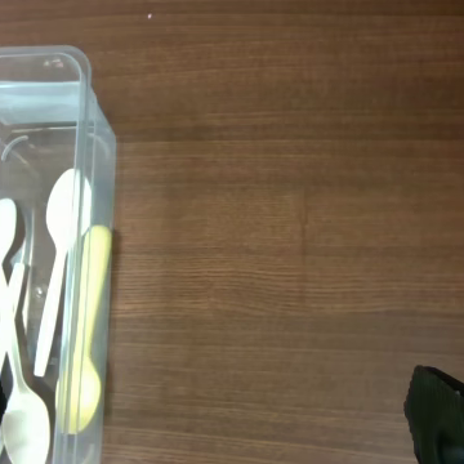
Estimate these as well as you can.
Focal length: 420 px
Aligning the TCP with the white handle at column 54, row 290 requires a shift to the left.
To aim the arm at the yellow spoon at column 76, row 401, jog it 93 millimetres to the left and 165 millimetres down.
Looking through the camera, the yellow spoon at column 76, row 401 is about 300 millimetres away.
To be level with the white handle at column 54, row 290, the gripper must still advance 221 millimetres.
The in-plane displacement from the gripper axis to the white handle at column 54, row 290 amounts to 125 millimetres to the left and 117 millimetres down.
